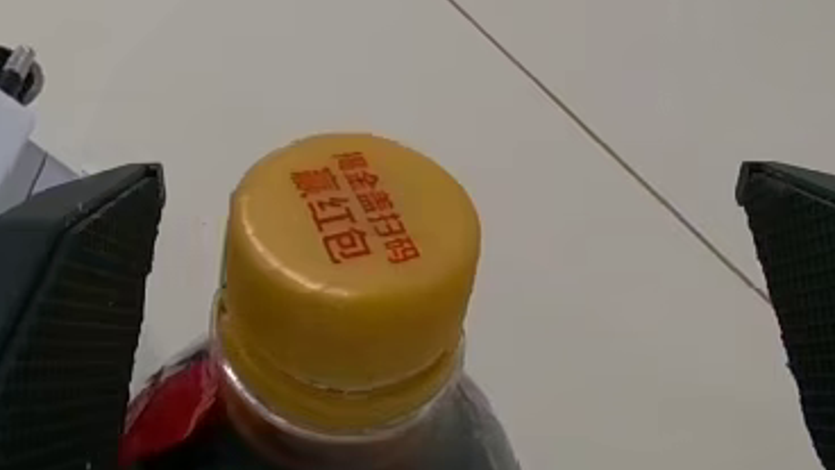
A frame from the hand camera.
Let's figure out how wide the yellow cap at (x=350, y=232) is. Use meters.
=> 0.022 m
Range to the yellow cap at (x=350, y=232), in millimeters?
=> 82 mm
